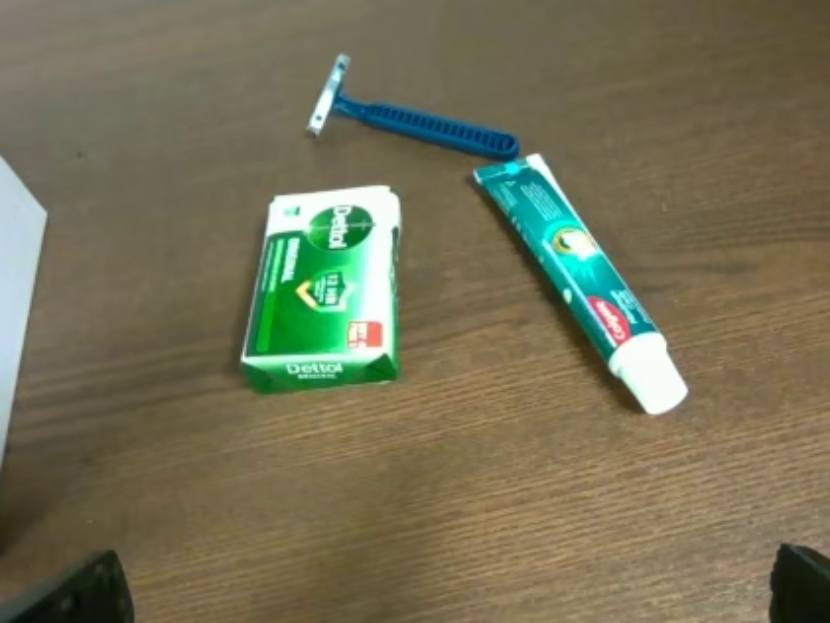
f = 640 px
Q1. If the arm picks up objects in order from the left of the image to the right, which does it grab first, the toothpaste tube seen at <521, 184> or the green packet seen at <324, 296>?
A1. the green packet

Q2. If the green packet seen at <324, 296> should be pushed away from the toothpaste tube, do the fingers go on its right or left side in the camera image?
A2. right

